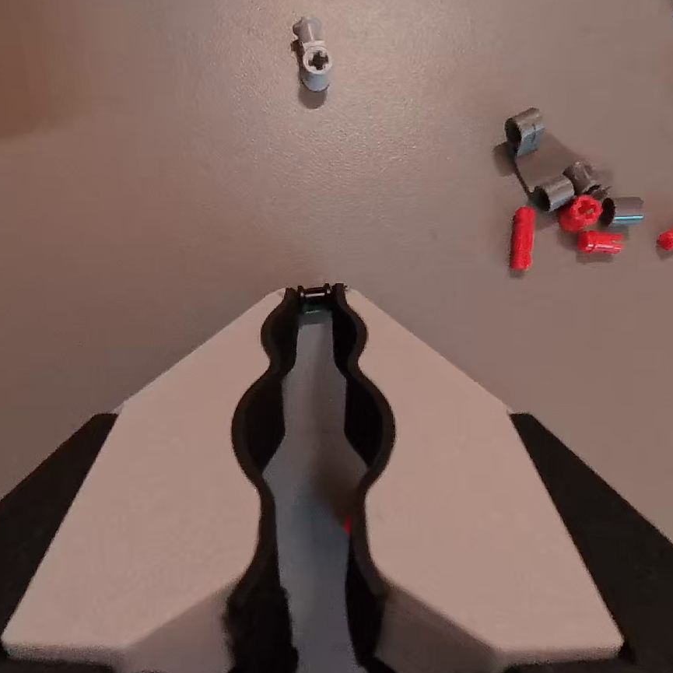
The surface at (625, 325) has a depth from the camera of 165 millimeters.
The surface at (570, 660) has a depth from the camera of 63 millimeters.
The surface at (604, 265) has a depth from the camera of 166 millimeters.
The surface at (87, 12) has a depth from the camera of 160 millimeters.
The surface at (580, 239) has a depth from the camera of 163 millimeters.
The surface at (59, 316) has a depth from the camera of 151 millimeters.
Measured from the camera, the surface at (336, 120) is 163 millimeters away.
From the surface at (59, 316) to the surface at (625, 325) it is 143 millimeters.
